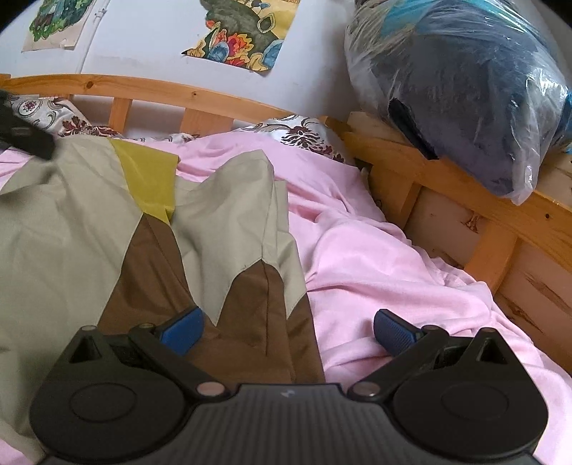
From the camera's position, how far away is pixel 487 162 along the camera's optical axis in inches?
6.87

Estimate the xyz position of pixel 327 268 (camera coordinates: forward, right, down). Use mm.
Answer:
(188, 26, 14)

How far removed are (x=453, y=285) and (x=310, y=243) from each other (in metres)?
0.16

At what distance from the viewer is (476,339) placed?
7.1cm

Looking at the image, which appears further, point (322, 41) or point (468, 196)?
point (322, 41)

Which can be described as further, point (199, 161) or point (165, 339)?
point (199, 161)

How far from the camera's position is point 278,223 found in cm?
18.8

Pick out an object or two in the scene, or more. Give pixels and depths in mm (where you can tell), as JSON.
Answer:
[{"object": "patterned pillow", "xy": [300, 134], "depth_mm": 439}, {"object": "wooden bed rail", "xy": [200, 97], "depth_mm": 502}, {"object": "pink sheet", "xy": [386, 258], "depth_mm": 227}, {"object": "garment", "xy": [150, 250]}]

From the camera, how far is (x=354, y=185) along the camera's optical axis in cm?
40.3

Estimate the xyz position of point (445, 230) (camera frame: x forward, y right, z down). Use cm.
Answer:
(31.5, 21.0, -2.4)

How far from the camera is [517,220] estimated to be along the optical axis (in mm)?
194

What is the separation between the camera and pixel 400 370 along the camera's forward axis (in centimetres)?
6.2

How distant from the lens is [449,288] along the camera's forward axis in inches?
6.38

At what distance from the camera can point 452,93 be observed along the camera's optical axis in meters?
0.19

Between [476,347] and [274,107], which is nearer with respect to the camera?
[476,347]

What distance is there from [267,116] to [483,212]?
493 mm

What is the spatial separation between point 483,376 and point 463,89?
245 mm

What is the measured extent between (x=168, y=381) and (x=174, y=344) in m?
0.04
